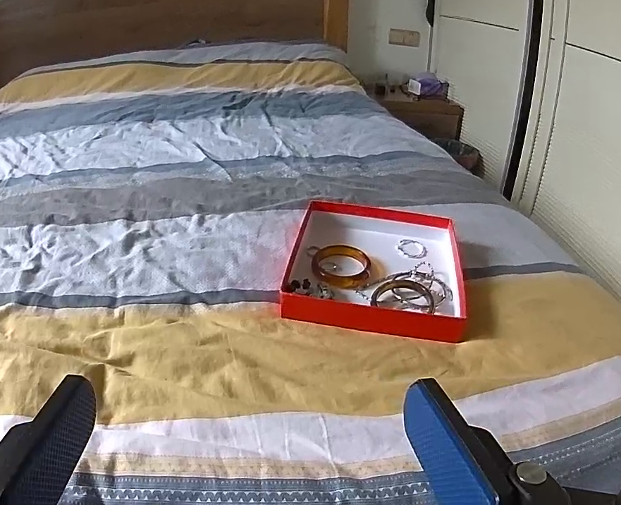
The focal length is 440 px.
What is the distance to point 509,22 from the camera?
1437 millimetres

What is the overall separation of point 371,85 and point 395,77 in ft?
0.74

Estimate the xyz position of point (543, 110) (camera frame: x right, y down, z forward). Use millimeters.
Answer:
(874, -518, 1383)

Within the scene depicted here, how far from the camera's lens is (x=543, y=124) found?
4.577 feet

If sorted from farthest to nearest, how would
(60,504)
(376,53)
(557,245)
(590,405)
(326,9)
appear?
(376,53), (326,9), (557,245), (590,405), (60,504)

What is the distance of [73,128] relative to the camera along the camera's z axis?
1.04 m

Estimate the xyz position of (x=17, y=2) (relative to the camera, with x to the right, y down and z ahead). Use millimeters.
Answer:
(-1332, -1219, 1458)

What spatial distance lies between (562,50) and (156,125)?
1.35 m

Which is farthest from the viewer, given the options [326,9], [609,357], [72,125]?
[326,9]

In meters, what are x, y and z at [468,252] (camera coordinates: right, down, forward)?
(0.229, 0.000, 0.600)

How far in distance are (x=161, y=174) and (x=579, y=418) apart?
30.45 inches

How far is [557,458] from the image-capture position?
1.042ft

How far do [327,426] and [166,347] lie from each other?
18.0cm

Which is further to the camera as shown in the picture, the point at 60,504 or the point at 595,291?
the point at 595,291

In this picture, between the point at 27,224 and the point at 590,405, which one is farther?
the point at 27,224

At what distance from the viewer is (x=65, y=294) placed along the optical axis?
0.47m

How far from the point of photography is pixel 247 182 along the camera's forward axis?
0.76m

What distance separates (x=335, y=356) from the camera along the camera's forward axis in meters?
0.42

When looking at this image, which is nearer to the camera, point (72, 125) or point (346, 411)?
point (346, 411)

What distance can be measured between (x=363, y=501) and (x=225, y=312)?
0.26 meters

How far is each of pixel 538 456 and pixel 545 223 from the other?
133.5 cm

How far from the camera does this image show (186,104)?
1249mm

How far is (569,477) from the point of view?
30.3 centimetres
